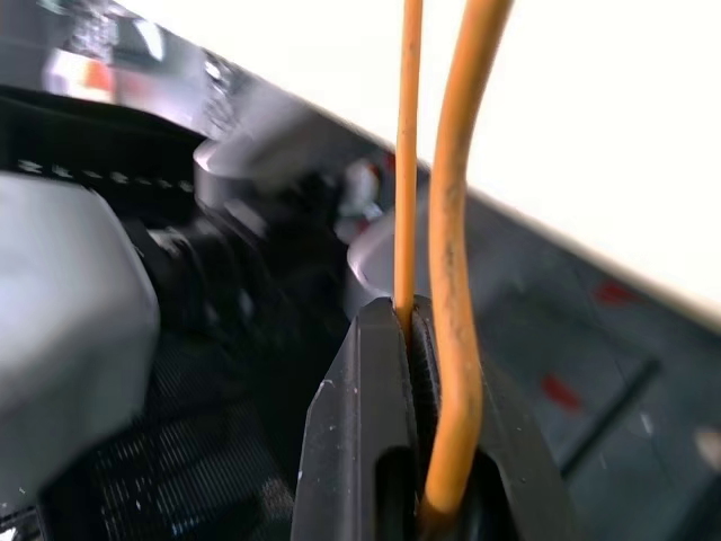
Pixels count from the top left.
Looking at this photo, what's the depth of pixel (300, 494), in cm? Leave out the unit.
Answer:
5.6
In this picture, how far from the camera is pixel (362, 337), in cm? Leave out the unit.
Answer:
7.3
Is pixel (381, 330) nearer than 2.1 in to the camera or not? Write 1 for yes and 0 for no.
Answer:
0
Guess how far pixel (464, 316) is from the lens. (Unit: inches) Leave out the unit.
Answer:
2.4
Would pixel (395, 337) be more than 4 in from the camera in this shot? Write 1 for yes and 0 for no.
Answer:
0
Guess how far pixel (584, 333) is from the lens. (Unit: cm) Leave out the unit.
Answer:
78.4
